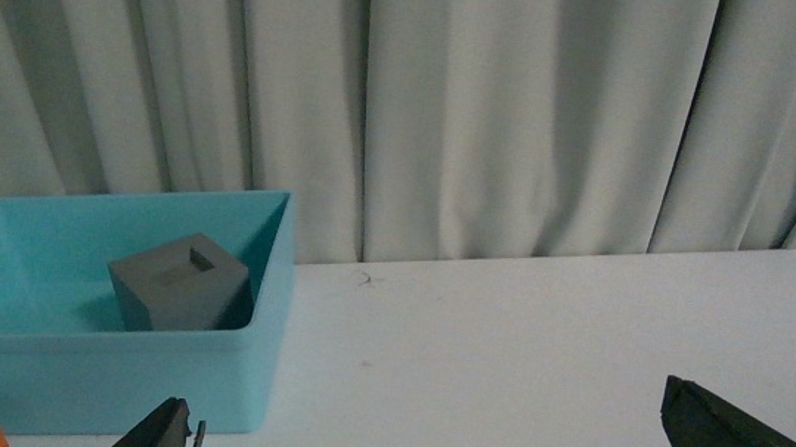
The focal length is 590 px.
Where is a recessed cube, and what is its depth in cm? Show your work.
Position in the image: (185, 285)
Endpoints: (113, 286), (248, 280)
Apparent size = sqrt((248 - 113)^2 + (286 - 280)^2) = 135 px
True size ≈ 11.6 cm
Depth = focal length * true size / apparent size = 590 * 11.6 / 135 = 50.7 cm
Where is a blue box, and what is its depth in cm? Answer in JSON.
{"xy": [8, 307], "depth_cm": 60.6}
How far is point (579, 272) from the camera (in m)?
0.64
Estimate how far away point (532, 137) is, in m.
0.60
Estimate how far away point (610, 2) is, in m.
0.53
